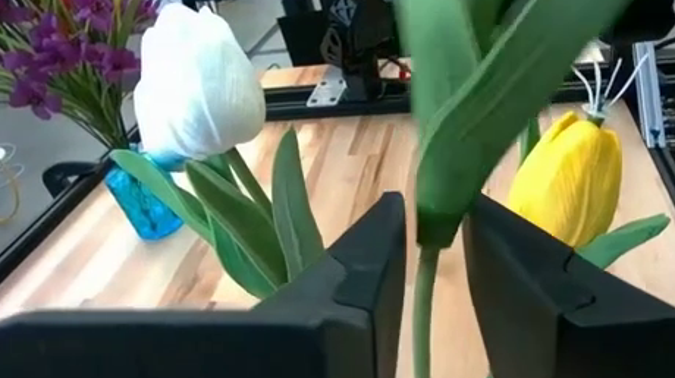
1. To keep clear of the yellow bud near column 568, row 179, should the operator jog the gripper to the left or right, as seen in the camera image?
left
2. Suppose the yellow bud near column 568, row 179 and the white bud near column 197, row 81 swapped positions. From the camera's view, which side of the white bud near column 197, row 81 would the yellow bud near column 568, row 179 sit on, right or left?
left
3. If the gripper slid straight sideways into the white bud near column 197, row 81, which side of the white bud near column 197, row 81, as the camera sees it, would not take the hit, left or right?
left
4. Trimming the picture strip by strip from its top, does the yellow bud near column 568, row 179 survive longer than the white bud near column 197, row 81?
yes
